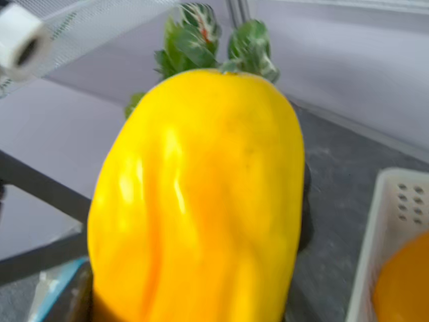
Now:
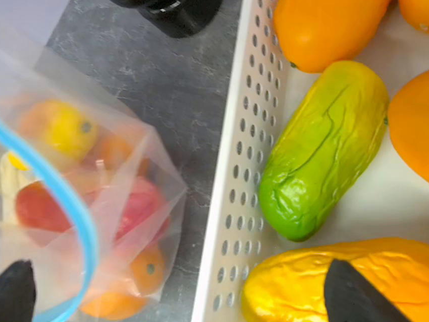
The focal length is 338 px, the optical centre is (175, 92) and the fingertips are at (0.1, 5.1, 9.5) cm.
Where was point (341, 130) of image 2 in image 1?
out of view
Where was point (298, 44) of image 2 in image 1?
[395, 321]
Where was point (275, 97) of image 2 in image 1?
out of view
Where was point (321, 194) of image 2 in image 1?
out of view
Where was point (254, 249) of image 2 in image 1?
out of view
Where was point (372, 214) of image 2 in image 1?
out of view
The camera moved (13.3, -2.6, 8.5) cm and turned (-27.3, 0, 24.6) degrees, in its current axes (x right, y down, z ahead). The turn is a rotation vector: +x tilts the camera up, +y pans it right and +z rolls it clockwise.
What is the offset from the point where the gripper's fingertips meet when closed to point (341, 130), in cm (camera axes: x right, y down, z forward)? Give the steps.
In image 1: out of view, so can't triangulate
Estimated depth ≈ 21.2 cm
Right of the camera ≈ 10.4 cm
Down from the camera ≈ 2.2 cm
Offset = (right, down, depth) - fingertips = (10.4, 2.2, 21.2) - (0.1, 5.1, 9.5) = (10.3, -2.9, 11.7) cm
Between the fingers? no
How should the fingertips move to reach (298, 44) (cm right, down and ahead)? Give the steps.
In image 1: (395, 321)
Lens distortion: small
Without the rotation = (395, 321) rotated by (27.3, 0, -24.6) degrees = (405, 43)
Disparity in x = 405 - 298 = 107 px
Pixels from centre = 405 - 175 = 230 px
Depth = (focal length · move right - pixels from centre · move ahead) / disparity = (338 · 13.3 - 230 · 8.5) / 107 = (4495.4 - 1955) / 107 = 2540.4 / 107 = 23.7 cm
Right of the camera ≈ 8.6 cm
Down from the camera ≈ -3.1 cm
Offset = (right, down, depth) - fingertips = (8.6, -3.1, 23.7) - (0.1, 5.1, 9.5) = (8.5, -8.2, 14.2) cm
Between the fingers? no
